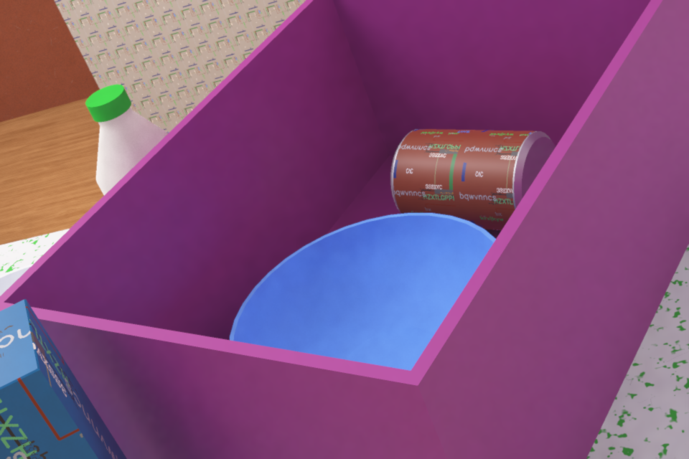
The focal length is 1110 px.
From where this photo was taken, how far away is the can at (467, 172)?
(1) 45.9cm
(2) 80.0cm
(2)
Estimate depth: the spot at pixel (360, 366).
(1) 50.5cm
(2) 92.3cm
(1)
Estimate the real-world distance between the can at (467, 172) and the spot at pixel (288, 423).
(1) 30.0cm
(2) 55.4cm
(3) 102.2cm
(1)
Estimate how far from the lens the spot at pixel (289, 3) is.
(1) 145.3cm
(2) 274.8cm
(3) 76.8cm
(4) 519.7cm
(2)
